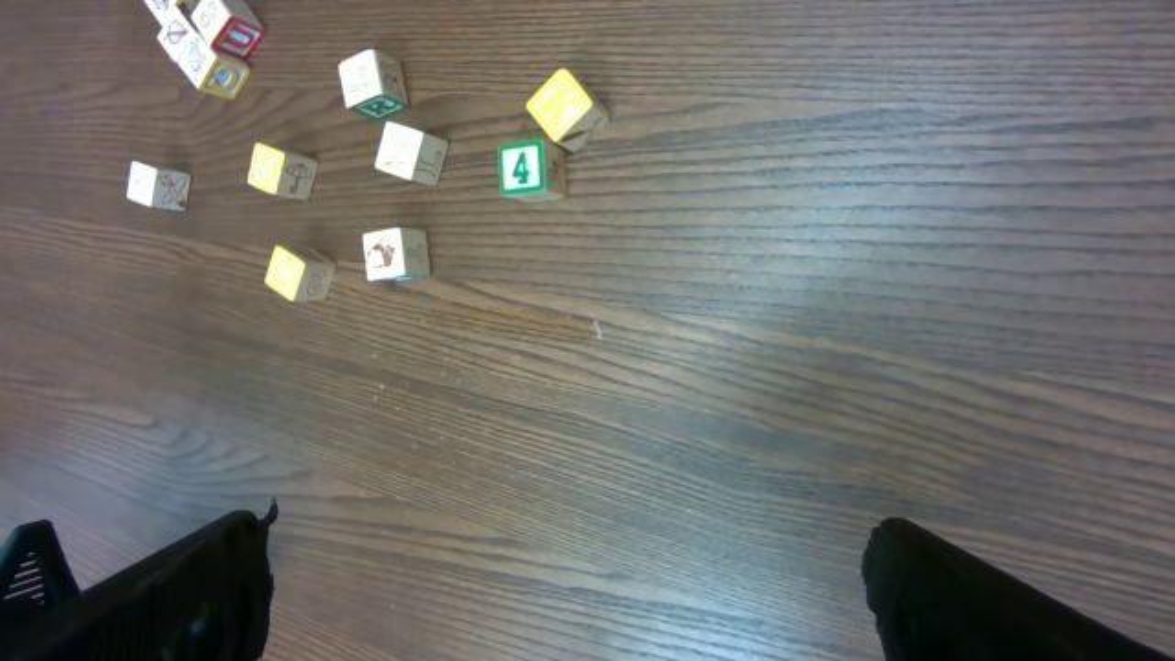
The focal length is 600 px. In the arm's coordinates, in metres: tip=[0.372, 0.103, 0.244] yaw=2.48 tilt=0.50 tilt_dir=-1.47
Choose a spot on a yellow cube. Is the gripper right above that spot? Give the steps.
Yellow cube: at (570, 112)
Where the gripper would land: (744, 361)
Offset right in the image ≈ -0.093 m
Offset up in the image ≈ 0.136 m
Image right, in the arm's axes = (cos(yaw), sin(yaw)) = (cos(2.48), sin(2.48)) = (-0.789, 0.614)
Image up, in the arm's axes = (-sin(yaw), cos(yaw)) = (-0.614, -0.789)
Move = offset right × image right + offset up × image up = -0.093 × (-0.789, 0.614) + 0.136 × (-0.614, -0.789) = (-0.010, -0.164) m
New position = tip + move = (0.372, 0.103) + (-0.010, -0.164) = (0.362, -0.061) m
Distance to move = √((-0.010)² + (-0.164)²) = 0.164 m
Lined up (within 0.02 m)? 0.164 ≥ 0.02, so no
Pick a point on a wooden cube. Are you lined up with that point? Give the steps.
Wooden cube: at (283, 171)
Where the gripper would land: (744, 361)
Offset right in the image ≈ -0.310 m
Offset up in the image ≈ 0.118 m
Image right, in the arm's axes = (cos(yaw), sin(yaw)) = (cos(2.48), sin(2.48)) = (-0.789, 0.614)
Image up, in the arm's axes = (-sin(yaw), cos(yaw)) = (-0.614, -0.789)
Move = offset right × image right + offset up × image up = -0.310 × (-0.789, 0.614) + 0.118 × (-0.614, -0.789) = (0.172, -0.283) m
New position = tip + move = (0.372, 0.103) + (0.172, -0.283) = (0.544, -0.180) m
Distance to move = √(0.172² + (-0.283)²) = 0.331 m
Lined up (within 0.02 m)? 0.331 ≥ 0.02, so no
